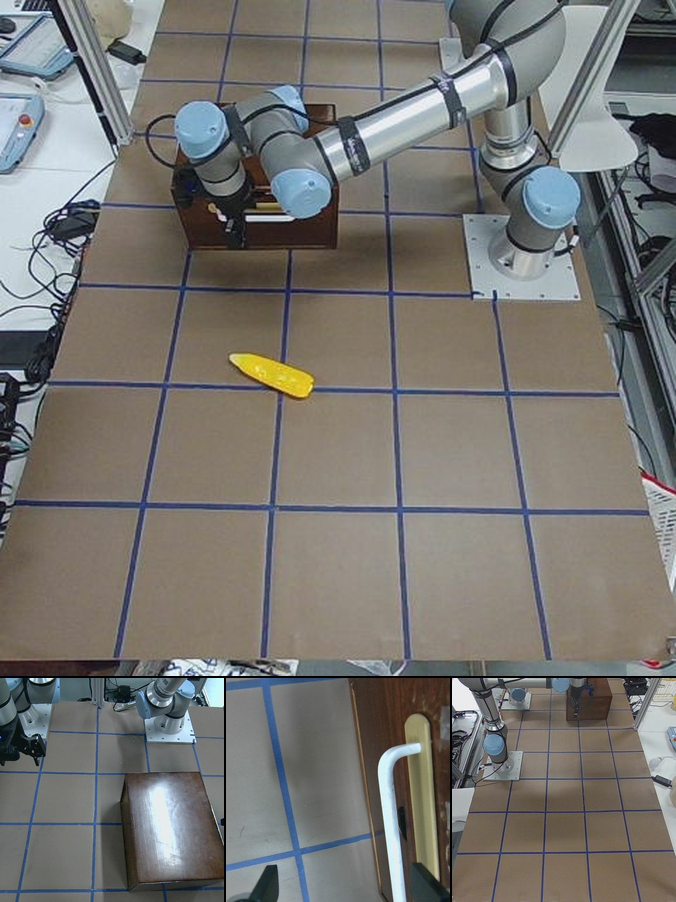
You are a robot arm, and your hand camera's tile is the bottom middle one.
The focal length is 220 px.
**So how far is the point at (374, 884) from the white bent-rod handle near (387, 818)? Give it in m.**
Just about 0.239m.

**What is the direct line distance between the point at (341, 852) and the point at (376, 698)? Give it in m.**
~0.228m

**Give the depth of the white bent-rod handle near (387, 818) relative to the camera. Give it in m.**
0.174m from the camera.

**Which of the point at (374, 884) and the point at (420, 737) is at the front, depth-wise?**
The point at (420, 737) is nearer.

